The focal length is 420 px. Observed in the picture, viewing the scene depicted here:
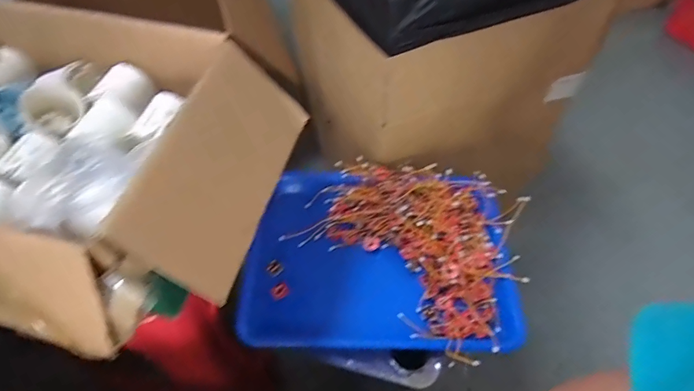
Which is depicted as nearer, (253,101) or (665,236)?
(253,101)

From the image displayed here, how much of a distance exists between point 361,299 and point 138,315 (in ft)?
0.975

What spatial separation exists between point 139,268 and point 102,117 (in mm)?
196

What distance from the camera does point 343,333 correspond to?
19.94 inches

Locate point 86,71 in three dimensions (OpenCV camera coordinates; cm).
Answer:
(-28.4, -13.5, 45.7)

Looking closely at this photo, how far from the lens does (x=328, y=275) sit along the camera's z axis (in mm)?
558

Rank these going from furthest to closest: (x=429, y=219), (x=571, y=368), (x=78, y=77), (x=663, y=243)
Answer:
(x=663, y=243), (x=571, y=368), (x=429, y=219), (x=78, y=77)

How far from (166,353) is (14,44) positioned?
395 mm

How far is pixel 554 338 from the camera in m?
0.875

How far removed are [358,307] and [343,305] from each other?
19mm

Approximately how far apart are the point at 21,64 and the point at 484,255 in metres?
0.605

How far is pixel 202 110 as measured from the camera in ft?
1.134

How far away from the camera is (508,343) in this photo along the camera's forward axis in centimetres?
50.2

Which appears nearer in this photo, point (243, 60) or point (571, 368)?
point (243, 60)

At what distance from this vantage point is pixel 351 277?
0.559 m

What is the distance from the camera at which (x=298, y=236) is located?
0.584 meters

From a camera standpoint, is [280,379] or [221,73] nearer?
[221,73]

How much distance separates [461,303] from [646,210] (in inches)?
37.29

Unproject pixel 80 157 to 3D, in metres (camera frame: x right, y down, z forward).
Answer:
(-0.217, -0.031, 0.342)

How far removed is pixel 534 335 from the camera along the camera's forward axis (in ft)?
2.839

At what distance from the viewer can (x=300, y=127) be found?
1.400 feet

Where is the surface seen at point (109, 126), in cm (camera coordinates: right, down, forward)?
(-23.0, -6.7, 40.5)

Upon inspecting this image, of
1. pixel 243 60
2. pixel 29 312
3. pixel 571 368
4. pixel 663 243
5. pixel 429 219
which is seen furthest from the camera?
pixel 663 243
